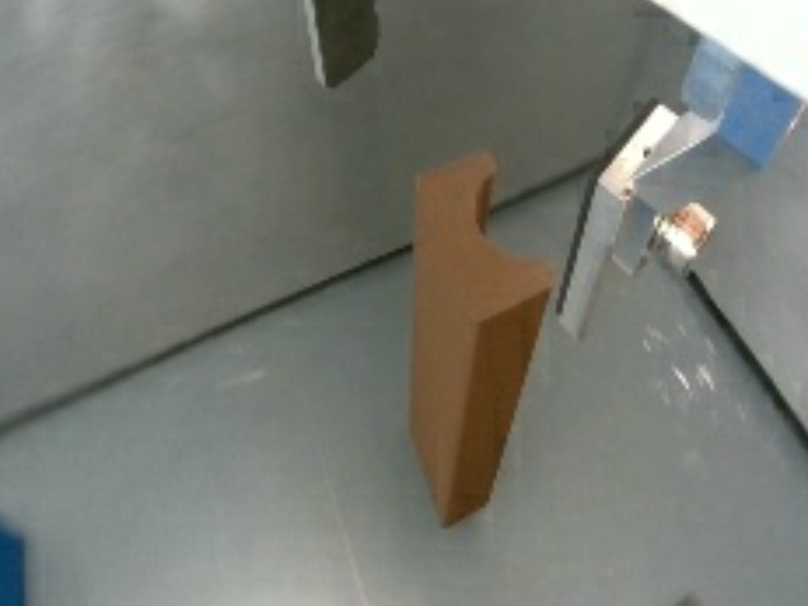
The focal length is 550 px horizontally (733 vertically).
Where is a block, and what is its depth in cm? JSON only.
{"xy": [480, 310], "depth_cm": 16.4}
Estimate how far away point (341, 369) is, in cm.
32.3
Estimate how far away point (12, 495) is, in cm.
28.1
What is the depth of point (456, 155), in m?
0.359
